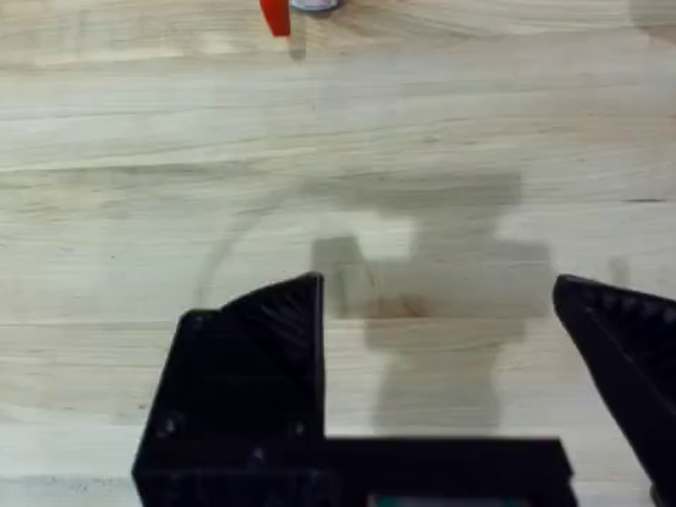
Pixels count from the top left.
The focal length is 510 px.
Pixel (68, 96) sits 45.4 cm from the camera.
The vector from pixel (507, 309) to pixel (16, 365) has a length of 43.6 cm.
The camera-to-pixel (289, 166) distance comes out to 44.0 cm.
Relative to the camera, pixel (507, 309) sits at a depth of 42.7 cm.
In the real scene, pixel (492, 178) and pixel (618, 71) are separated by 13.1 cm, point to point.
